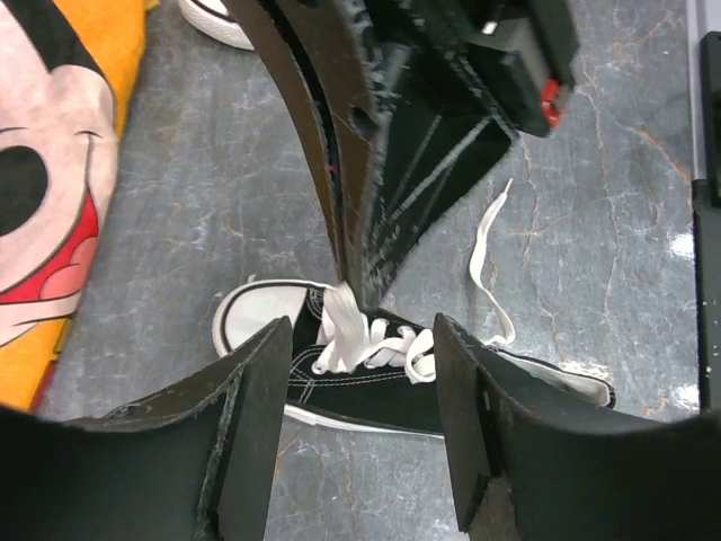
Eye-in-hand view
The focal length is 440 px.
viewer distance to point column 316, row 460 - 12 inches
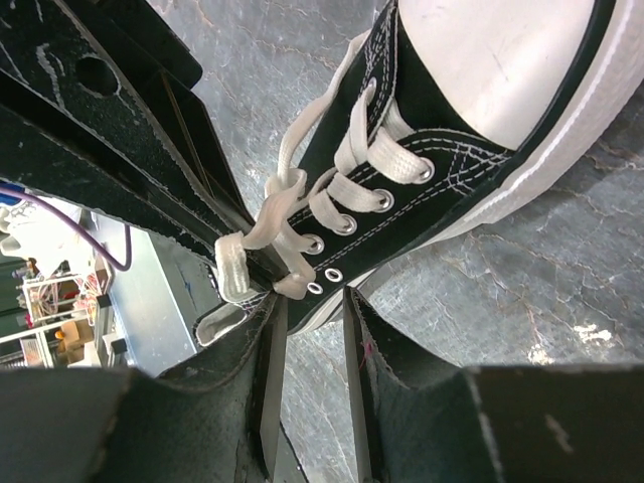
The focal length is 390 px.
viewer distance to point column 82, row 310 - 146 inches
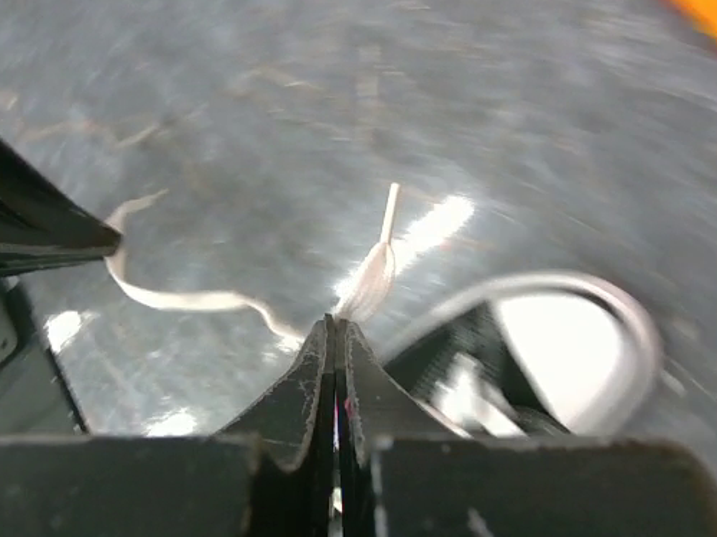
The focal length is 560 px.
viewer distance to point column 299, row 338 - 14 inches
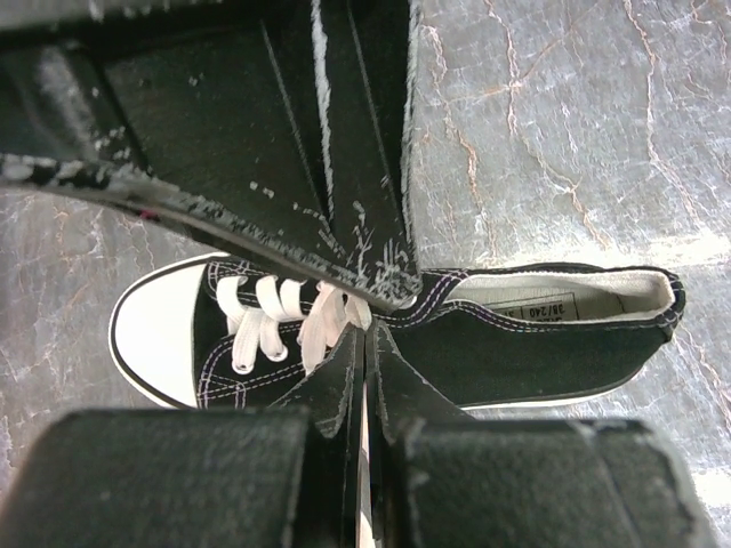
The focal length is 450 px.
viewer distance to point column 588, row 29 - 10 inches
